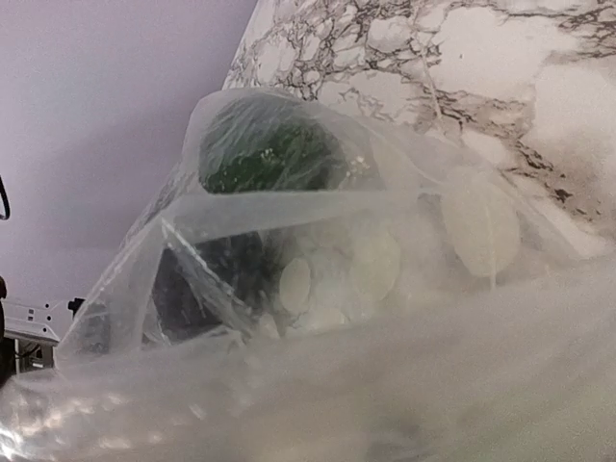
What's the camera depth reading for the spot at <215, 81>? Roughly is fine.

Around 531 millimetres

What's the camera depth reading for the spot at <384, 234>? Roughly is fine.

Around 128 millimetres

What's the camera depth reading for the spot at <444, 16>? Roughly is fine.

Around 116 millimetres

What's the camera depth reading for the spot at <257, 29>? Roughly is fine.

Around 384 millimetres

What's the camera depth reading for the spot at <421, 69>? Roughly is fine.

Around 126 millimetres

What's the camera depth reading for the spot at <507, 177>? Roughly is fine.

Around 87 millimetres

